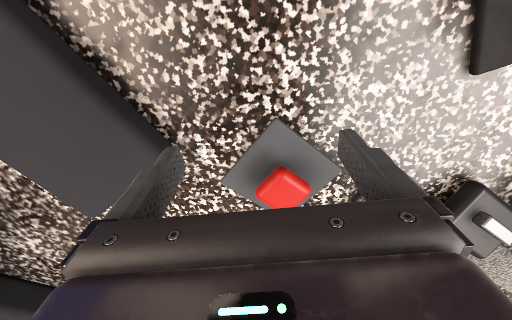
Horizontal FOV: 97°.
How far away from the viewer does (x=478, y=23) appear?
182mm

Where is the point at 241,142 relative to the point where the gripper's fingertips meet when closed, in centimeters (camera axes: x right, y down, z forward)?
(-1.7, -1.2, 7.9)

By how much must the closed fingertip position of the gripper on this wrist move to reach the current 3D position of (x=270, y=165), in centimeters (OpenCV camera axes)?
(1.4, 1.3, 8.7)

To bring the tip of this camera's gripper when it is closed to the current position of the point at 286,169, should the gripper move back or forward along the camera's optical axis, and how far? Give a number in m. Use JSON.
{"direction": "forward", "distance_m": 0.058}

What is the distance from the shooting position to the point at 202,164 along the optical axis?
0.844ft

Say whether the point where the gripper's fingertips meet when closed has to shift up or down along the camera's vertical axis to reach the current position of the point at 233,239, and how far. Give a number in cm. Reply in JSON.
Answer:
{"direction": "down", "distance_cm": 3.0}

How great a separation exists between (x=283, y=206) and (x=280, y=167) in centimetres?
4.3

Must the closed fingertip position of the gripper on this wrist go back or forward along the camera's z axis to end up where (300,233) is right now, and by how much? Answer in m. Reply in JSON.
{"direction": "back", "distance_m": 0.097}

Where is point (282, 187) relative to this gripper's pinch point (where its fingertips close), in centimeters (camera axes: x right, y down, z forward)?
(2.4, 3.4, 6.0)

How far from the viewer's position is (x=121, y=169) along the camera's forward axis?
0.718ft

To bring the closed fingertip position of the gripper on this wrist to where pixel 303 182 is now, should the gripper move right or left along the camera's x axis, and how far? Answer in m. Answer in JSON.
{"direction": "right", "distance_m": 0.045}

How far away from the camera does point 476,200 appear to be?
0.250 meters

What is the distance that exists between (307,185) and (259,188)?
4.8cm

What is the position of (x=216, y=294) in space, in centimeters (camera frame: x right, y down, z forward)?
(-0.9, 3.1, 5.4)

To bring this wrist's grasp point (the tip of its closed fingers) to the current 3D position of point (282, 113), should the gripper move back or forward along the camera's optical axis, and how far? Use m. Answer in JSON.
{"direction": "forward", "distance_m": 0.063}

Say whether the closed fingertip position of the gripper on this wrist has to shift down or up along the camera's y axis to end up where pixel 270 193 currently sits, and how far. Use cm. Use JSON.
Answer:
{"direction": "down", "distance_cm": 4.0}

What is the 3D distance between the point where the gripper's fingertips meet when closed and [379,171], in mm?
79

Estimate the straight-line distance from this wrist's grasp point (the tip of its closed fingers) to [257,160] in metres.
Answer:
0.084

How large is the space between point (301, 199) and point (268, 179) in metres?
0.040

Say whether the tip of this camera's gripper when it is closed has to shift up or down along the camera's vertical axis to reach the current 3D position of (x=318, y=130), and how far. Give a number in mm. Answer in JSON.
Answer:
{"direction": "up", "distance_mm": 24}
